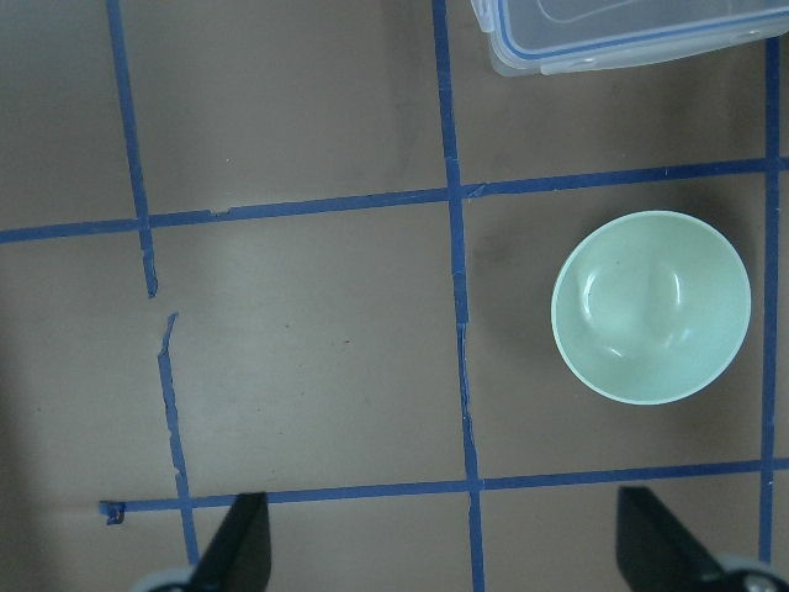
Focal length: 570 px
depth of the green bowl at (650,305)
about 0.440m
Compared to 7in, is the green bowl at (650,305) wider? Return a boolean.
false
